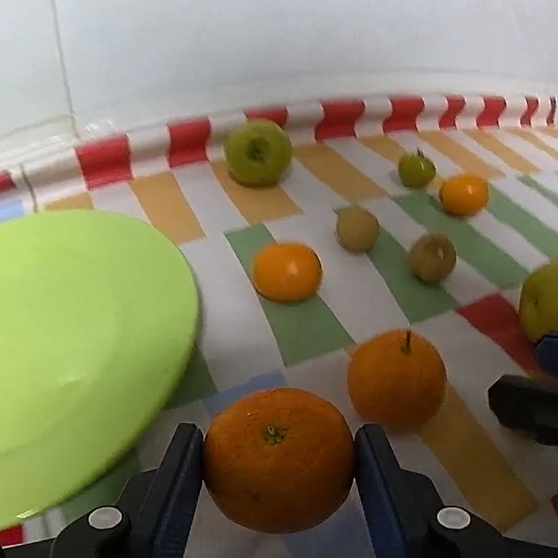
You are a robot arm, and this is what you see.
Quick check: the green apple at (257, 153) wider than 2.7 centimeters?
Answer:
Yes.
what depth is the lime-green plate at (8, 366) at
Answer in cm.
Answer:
Around 19.0 centimeters.
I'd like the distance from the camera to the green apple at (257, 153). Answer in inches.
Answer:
About 11.7 inches.
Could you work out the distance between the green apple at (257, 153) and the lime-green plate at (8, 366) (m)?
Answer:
Around 0.213 meters, point to point.
